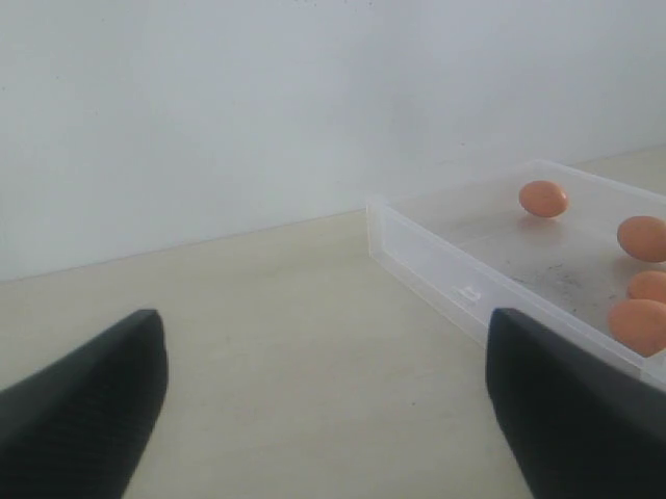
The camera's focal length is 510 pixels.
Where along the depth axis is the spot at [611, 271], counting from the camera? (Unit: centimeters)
roughly 50.0 cm
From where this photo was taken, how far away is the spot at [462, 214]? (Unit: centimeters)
roughly 62.9 cm
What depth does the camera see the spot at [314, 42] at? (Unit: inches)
roughly 23.2 in
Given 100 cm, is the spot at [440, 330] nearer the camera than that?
yes
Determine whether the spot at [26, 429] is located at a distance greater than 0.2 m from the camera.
no
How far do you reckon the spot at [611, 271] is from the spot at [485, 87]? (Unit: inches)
roughly 11.6 in
